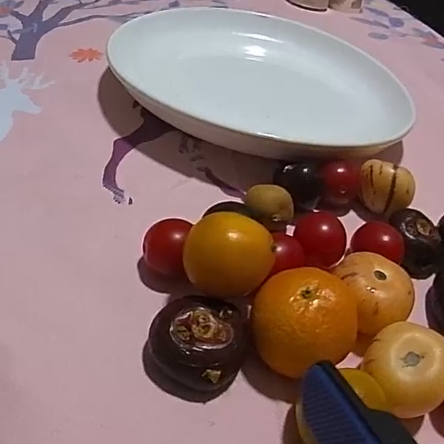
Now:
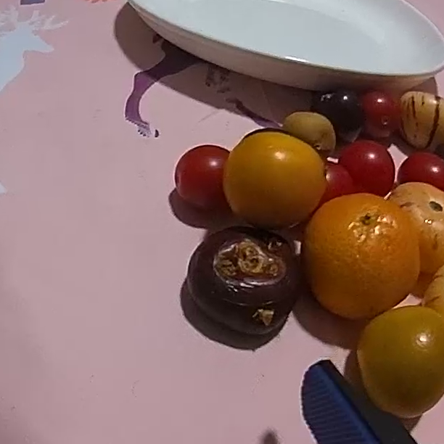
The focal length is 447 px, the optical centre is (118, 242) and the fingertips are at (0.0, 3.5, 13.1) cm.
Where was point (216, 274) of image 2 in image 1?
[171, 339]
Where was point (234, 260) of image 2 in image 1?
[188, 326]
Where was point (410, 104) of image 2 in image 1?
[369, 173]
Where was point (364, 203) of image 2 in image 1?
[307, 277]
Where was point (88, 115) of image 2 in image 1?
[70, 180]
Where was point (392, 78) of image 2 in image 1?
[354, 148]
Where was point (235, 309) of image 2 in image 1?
[187, 369]
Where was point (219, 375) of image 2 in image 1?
[175, 423]
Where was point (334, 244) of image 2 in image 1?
[276, 315]
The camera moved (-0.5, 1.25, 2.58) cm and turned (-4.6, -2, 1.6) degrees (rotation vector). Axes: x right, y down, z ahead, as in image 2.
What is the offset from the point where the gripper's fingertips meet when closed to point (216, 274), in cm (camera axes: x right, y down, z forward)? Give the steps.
In image 1: (171, 339)
Lens distortion: small
With the camera's turn undone = (171, 339) rotated by (4.6, 2, -1.6) degrees = (188, 301)
Parallax in x = 188 - 216 = -28 px
Pixels from centre = 188 - 118 = 70 px
Depth = (focal length * move right - pixels from centre * move ahead) / parallax = (447 * (-0.5) - 70 * 2.58) / (-28) = (-223.5 - 180.6) / (-28) = -404.1 / (-28) = 14.4 cm
Right of the camera = (x - centre x) * depth / focal length = (216 - 118) * 14.4 / 447 = 3.2 cm
Down from the camera = (y - centre y) * depth / focal length = (274 - 242) * 14.4 / 447 = 1.0 cm
Offset = (right, down, depth) - fingertips = (3.2, 1.0, 14.4) - (0.0, 3.5, 13.1) = (3.2, -2.5, 1.3) cm
Is that point where the fingertips would close? no
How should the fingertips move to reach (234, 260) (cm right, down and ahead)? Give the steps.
In image 1: (188, 326)
Lens distortion: small
With the camera's turn undone = (188, 326) rotated by (4.6, 2, -1.6) degrees = (205, 288)
Parallax in x = 205 - 234 = -29 px
Pixels from centre = 205 - 118 = 87 px
Depth = (focal length * move right - pixels from centre * move ahead) / parallax = (447 * (-0.5) - 87 * 2.58) / (-29) = (-223.5 - 224.46) / (-29) = -447.96 / (-29) = 15.4 cm
Right of the camera = (x - centre x) * depth / focal length = (234 - 118) * 15.4 / 447 = 4.0 cm
Down from the camera = (y - centre y) * depth / focal length = (260 - 242) * 15.4 / 447 = 0.6 cm
Offset = (right, down, depth) - fingertips = (4.0, 0.6, 15.4) - (0.0, 3.5, 13.1) = (4.0, -2.9, 2.3) cm
Is that point where the fingertips would close? no
